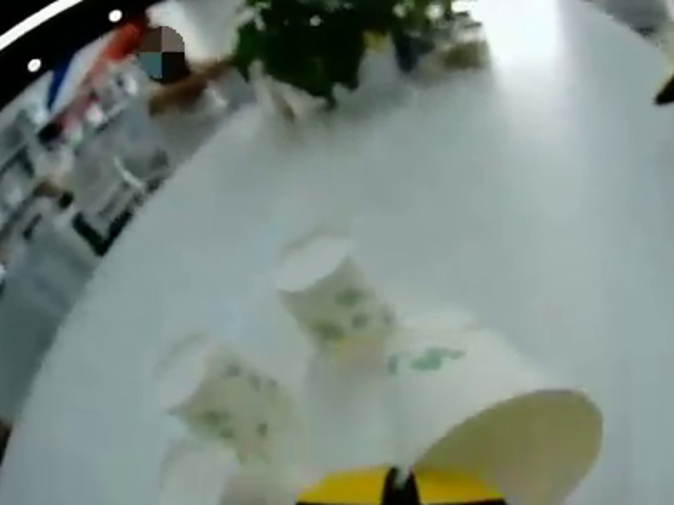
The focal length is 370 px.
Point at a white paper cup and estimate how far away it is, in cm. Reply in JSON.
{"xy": [326, 289], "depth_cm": 19.9}
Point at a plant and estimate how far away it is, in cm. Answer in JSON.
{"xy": [307, 32], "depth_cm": 43.4}
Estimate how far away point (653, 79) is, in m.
0.383
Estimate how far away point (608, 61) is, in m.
0.456
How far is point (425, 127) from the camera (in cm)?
45.5
